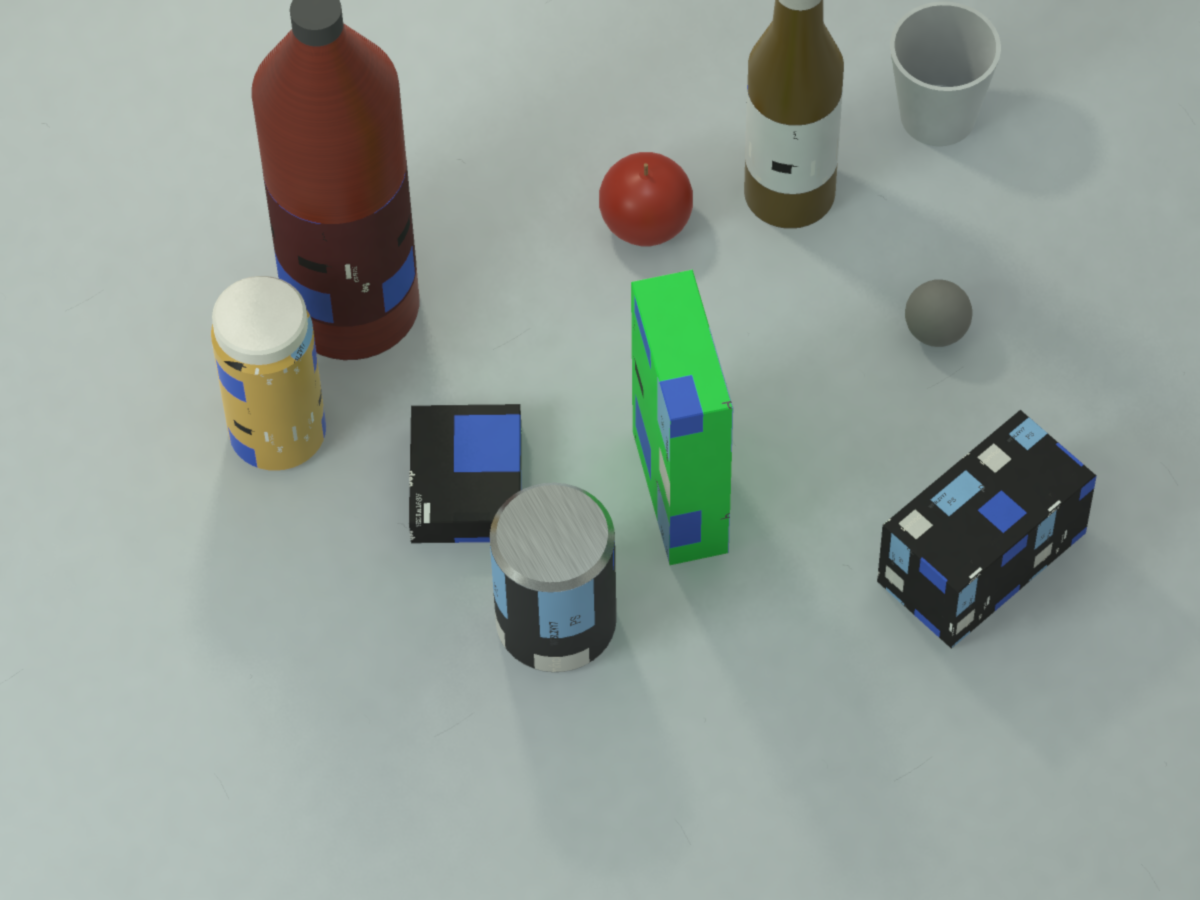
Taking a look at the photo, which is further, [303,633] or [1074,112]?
[1074,112]

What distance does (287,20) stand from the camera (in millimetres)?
2682

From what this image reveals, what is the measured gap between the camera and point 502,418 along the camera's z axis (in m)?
2.488

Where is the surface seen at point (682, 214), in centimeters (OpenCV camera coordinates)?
(5.3, -15.1, 255.3)

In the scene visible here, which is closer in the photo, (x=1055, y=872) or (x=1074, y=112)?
(x=1055, y=872)

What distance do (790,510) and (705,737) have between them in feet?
0.547

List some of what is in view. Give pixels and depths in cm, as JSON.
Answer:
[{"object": "bottle", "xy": [338, 181], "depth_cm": 237.2}, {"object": "box", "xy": [681, 416], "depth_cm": 231.5}]

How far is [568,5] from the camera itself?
268.5 centimetres

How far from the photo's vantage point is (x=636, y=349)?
7.888 ft

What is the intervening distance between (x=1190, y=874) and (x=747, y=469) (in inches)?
14.92

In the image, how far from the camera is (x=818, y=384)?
99.56 inches

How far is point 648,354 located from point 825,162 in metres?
0.254

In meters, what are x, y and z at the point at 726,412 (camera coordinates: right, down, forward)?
(0.074, -0.022, 2.321)

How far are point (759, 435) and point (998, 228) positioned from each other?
0.222 metres

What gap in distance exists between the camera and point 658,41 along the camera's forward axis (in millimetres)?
2669

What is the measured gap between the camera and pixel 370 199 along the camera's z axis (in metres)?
2.400

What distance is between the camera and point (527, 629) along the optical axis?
238.1 centimetres
